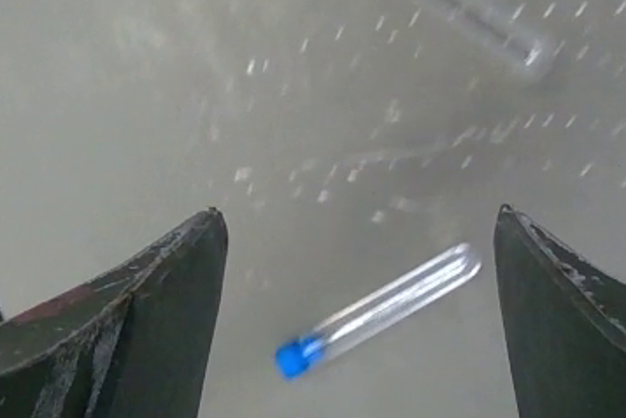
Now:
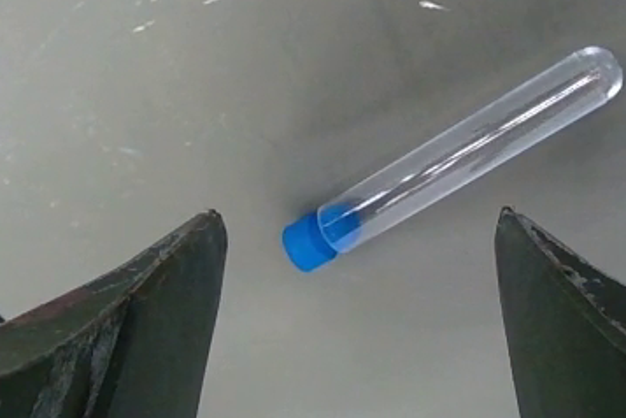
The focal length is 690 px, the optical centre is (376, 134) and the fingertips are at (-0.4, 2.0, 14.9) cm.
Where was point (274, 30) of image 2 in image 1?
[290, 224]
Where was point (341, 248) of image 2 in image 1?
[312, 362]
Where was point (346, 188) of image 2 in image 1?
[319, 325]
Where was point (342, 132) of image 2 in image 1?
[321, 288]
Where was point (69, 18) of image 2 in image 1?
[172, 206]
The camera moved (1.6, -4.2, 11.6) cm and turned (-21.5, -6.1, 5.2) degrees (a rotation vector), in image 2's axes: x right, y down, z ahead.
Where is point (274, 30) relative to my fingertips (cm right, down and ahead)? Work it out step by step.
Same point in image 1: (290, 224)
Lens distortion: small
With the camera's turn undone = (290, 224) rotated by (21.5, 6.1, -5.2) degrees = (360, -34)
Parallax in x = 360 − 274 = 86 px
Pixels from centre = 360 − 376 = -16 px
Depth = (focal length × move right − pixels from centre × move ahead) / parallax = (690 × 1.6 − (-16) × 11.6) / 86 = (1104 − (-185.6)) / 86 = 1289.6 / 86 = 15.0 cm
Right of the camera = (x − centre x) × depth / focal length = (274 − 376) × 15.0 / 690 = -2.2 cm
Down from the camera = (y − centre y) × depth / focal length = (30 − 134) × 15.0 / 690 = -2.3 cm
From the fingertips = (right, down, depth) − fingertips = (-2.2, -2.3, 15.0) − (-0.4, 2.0, 14.9) = (-1.8, -4.3, 0.1) cm
Between the fingers? no
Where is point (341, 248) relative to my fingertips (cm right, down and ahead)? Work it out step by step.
Same point in image 1: (312, 362)
Lens distortion: small
With the camera's turn undone = (312, 362) rotated by (21.5, 6.1, -5.2) degrees = (396, 96)
Parallax in y = 96 − 248 = -152 px
Pixels from centre = 96 − 134 = -38 px
Depth = (focal length × move down − pixels from centre × move ahead) / parallax = (690 × (-4.2) − (-38) × 11.6) / (-152) = (-2898 − (-440.8)) / (-152) = -2457.2 / (-152) = 16.2 cm
Right of the camera = (x − centre x) × depth / focal length = (341 − 376) × 16.2 / 690 = -0.8 cm
Down from the camera = (y − centre y) × depth / focal length = (248 − 134) × 16.2 / 690 = 2.7 cm
From the fingertips = (right, down, depth) − fingertips = (-0.8, 2.7, 16.2) − (-0.4, 2.0, 14.9) = (-0.4, 0.7, 1.3) cm
Between the fingers? maybe
